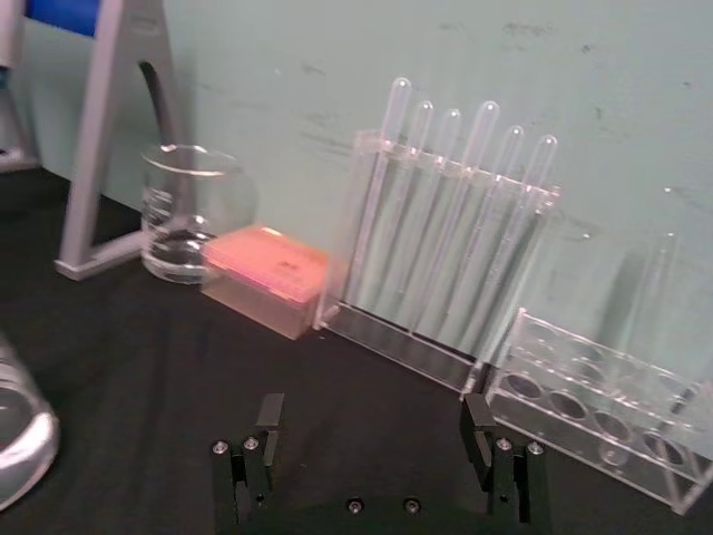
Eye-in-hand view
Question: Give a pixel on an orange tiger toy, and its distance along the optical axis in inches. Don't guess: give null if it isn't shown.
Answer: null

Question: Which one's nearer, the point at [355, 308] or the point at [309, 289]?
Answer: The point at [309, 289].

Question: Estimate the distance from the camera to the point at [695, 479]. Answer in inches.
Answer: 12.8 inches.

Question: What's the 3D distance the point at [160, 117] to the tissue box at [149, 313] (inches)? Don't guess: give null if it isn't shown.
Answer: null

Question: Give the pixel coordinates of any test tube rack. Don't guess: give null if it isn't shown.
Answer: [446, 255]

